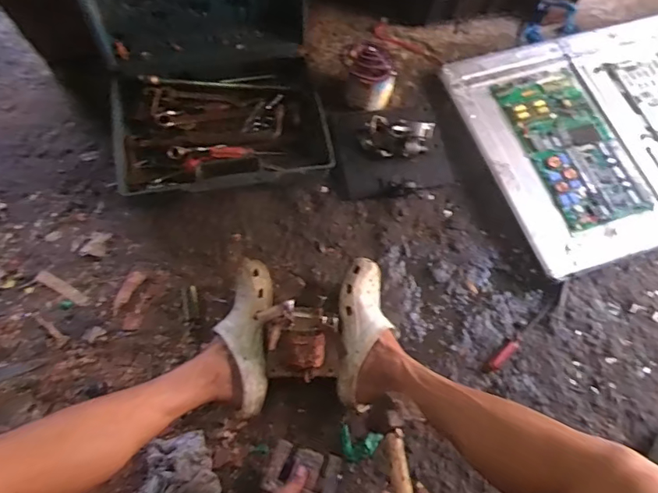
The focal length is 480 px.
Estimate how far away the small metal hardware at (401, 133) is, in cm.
103.5
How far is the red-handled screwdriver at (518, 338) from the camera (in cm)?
92.4
